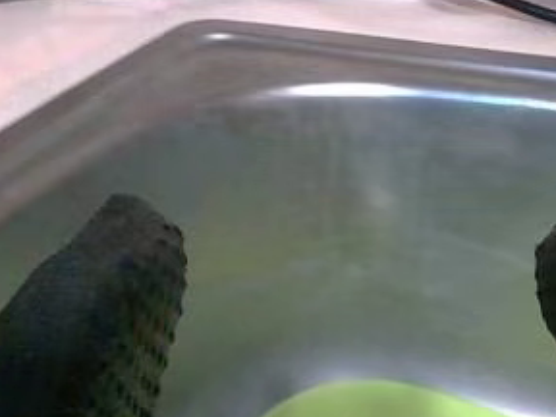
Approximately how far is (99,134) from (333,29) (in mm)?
130

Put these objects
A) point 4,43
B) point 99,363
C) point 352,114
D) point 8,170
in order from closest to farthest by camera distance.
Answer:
1. point 99,363
2. point 8,170
3. point 352,114
4. point 4,43

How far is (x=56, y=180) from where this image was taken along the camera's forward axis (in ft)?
0.893

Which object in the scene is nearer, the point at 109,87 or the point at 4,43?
the point at 109,87

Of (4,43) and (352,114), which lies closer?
(352,114)

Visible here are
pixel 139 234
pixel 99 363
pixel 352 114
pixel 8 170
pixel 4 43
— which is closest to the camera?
pixel 99 363

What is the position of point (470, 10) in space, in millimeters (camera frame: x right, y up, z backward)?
(94, 97, -368)

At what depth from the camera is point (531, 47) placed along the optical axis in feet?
1.092

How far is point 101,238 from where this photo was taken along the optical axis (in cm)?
9.0

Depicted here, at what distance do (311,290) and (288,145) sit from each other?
2.59 inches

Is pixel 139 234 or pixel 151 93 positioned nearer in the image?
pixel 139 234

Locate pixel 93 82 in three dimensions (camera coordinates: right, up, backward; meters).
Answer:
(-0.078, 0.054, -0.332)

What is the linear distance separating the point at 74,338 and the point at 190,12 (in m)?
0.349

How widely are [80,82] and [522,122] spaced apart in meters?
0.185

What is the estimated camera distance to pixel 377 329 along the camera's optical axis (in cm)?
34.7

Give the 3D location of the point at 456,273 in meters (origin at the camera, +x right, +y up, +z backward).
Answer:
(0.078, -0.028, -0.330)

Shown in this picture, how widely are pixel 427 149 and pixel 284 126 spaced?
0.059m

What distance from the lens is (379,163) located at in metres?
0.316

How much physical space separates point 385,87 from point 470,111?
0.036 metres

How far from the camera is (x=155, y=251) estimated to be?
90 mm

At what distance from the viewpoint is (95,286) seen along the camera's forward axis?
0.079 m

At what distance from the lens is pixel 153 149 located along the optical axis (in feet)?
0.982

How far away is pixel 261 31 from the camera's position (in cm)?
35.9
